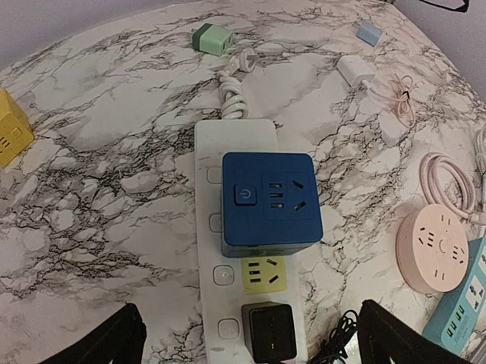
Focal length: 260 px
Q: Would moving right or moving left take the gripper toward the blue cube socket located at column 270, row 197?
(A) left (B) right
A: (B)
Q: From the black adapter located at column 269, row 330 to the blue cube socket located at column 270, row 197: what is the 3D move in camera-relative left/right, up/down and forward/back?
(A) 0.00 m to the right; 0.08 m down; 0.02 m forward (B) 0.00 m to the right; 0.08 m up; 0.02 m forward
A: (B)
